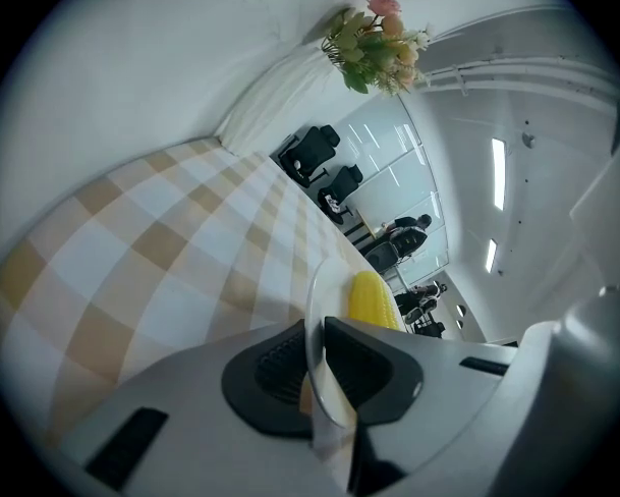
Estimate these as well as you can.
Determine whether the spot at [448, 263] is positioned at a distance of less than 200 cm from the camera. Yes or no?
no
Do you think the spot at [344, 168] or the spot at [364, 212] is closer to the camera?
the spot at [344, 168]
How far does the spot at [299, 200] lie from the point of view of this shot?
35.3 cm
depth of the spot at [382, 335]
7.2 cm
